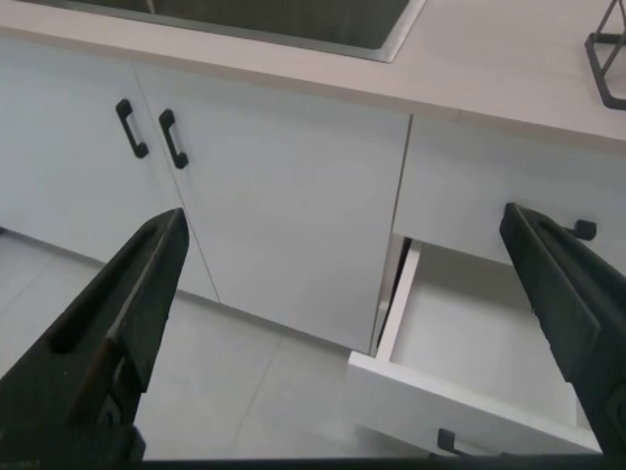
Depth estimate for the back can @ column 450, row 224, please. Not in this picture
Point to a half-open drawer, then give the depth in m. column 461, row 341, 0.704 meters
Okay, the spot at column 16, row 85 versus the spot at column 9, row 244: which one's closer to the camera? The spot at column 16, row 85
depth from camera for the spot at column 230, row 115 About 0.569 meters
